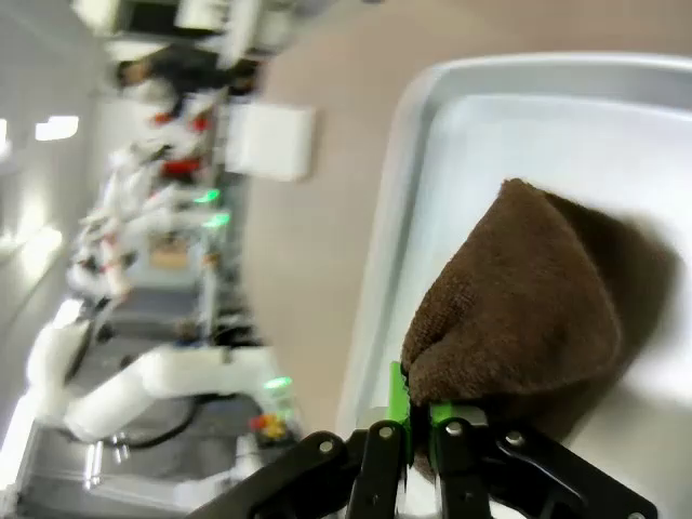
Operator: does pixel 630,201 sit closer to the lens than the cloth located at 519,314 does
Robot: No
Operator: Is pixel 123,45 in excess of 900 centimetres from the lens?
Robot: No
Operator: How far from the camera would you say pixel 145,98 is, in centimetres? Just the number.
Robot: 471.0
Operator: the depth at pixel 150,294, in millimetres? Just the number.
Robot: 5342
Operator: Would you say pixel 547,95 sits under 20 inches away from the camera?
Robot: Yes
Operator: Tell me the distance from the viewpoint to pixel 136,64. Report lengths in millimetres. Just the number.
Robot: 1824
